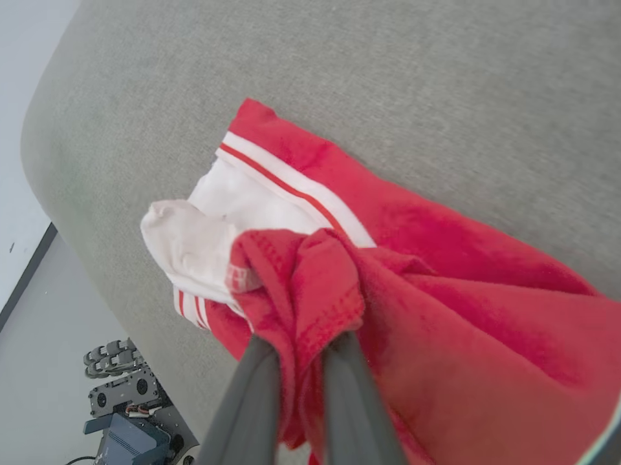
The estimated depth of the surface at (143, 30) from the camera is 11 inches.
The photo places the surface at (183, 45) at a depth of 10 inches.
The surface at (183, 45) and the surface at (410, 239) sit about 9 inches from each other.
The depth at the surface at (410, 239) is 6 inches.
From the viewpoint of this photo, the surface at (235, 119) is 8 inches away.
Of the surface at (320, 171) and the surface at (69, 199), the more distant from the viewpoint is the surface at (69, 199).
